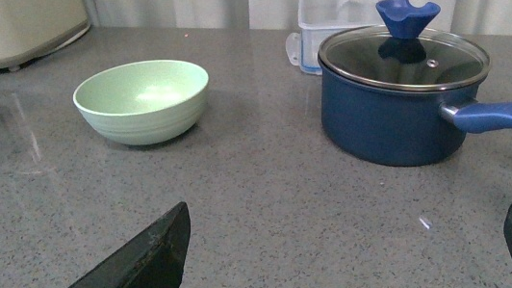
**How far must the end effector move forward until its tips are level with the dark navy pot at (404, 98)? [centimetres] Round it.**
approximately 23 cm

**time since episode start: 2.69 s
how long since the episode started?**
2.69 s

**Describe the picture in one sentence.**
A light green bowl and a dark blue lidded pot sit on a speckled grey countertop, with dark gripper fingers at the lower edges and a pale cream item and a clear-and-white container partly visible at the back.

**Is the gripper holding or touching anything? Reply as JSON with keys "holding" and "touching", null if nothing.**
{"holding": null, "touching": null}

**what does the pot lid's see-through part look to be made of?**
It looks like glass.

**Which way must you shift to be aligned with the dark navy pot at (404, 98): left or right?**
right

